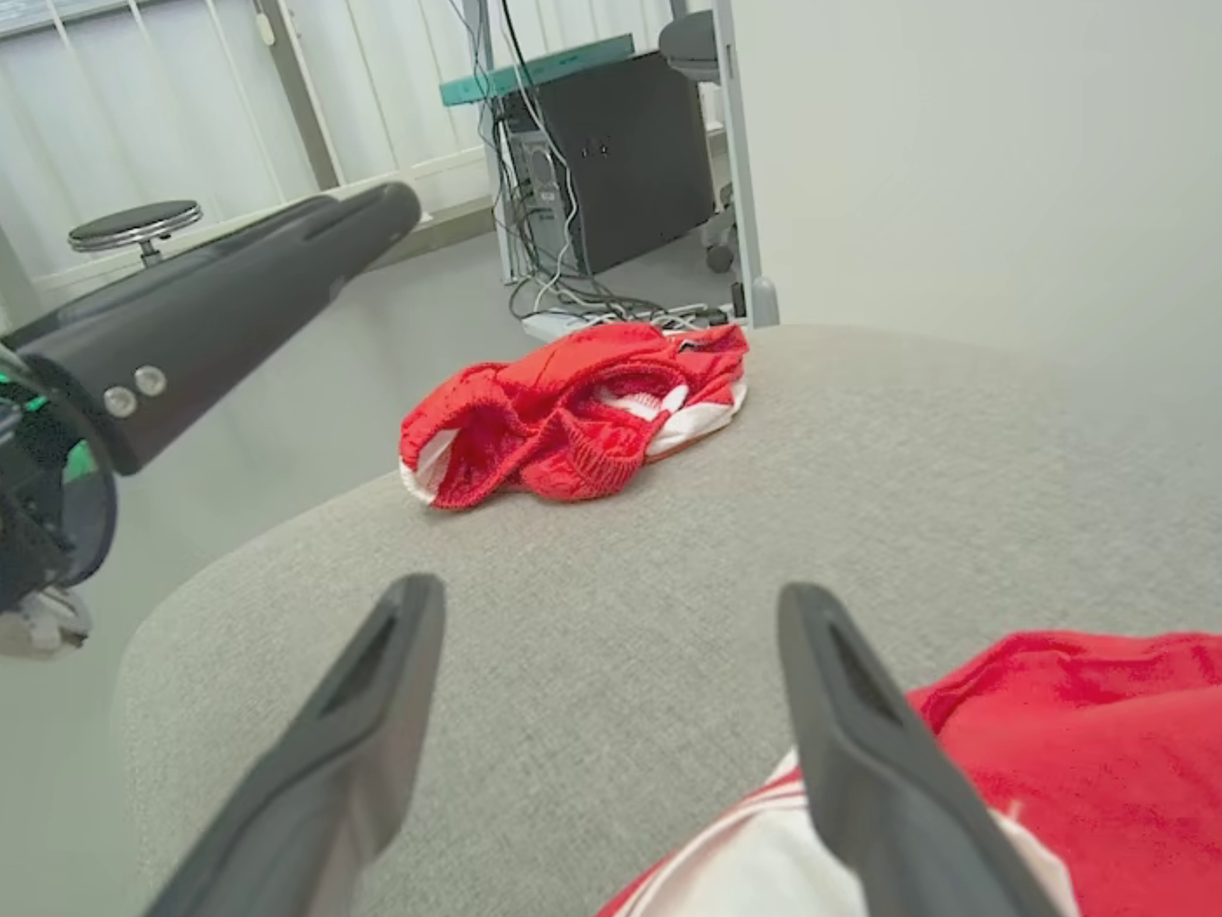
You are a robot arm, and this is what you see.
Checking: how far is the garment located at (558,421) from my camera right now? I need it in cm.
Around 40.8cm
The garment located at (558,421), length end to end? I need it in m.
Around 0.186m
